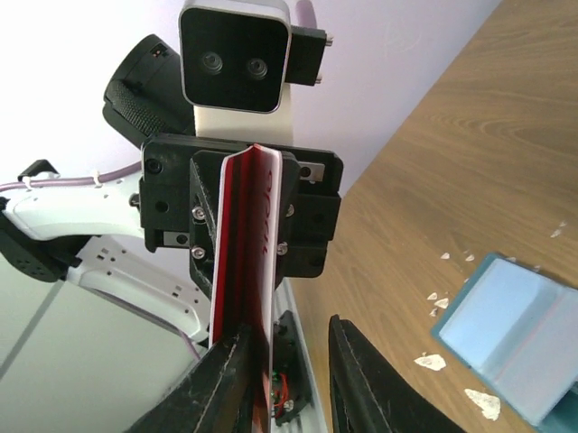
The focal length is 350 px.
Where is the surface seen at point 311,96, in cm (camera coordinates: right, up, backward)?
(4.2, 24.6, -71.1)

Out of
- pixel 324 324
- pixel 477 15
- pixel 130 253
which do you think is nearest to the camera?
pixel 130 253

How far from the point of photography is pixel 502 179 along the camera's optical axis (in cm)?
40.4

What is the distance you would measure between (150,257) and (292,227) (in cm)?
66.8

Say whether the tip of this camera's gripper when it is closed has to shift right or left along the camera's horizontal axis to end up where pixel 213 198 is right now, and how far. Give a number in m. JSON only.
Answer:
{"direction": "left", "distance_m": 0.030}

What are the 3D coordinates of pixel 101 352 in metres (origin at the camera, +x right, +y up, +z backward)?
(-0.480, -0.342, -0.889)

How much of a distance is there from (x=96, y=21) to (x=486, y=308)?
741 millimetres

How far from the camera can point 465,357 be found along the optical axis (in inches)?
12.13

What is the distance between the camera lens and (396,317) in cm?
42.2

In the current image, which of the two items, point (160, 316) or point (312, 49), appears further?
point (160, 316)

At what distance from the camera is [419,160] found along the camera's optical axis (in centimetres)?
57.7

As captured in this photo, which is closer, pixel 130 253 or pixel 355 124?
pixel 130 253

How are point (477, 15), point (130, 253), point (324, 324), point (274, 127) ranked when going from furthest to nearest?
point (477, 15), point (324, 324), point (130, 253), point (274, 127)

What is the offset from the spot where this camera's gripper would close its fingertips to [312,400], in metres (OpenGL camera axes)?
(0.029, -0.206, -0.365)

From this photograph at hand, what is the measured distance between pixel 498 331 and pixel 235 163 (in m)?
0.301

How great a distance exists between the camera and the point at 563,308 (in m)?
0.259

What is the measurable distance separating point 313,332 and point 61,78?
25.22 inches

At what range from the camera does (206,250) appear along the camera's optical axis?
0.163 m

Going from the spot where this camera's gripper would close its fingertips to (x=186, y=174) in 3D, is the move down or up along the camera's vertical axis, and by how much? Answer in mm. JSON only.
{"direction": "up", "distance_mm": 53}

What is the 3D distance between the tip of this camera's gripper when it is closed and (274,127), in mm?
110

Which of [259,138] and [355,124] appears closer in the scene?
[259,138]

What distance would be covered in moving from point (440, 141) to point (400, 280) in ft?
0.814

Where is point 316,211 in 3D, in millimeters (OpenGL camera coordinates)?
(14, 3, -186)

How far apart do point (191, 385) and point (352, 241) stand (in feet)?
1.837

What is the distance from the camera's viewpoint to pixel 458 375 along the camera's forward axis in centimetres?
31.7

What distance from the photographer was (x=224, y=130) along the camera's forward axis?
17.1 cm

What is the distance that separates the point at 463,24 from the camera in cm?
69.7
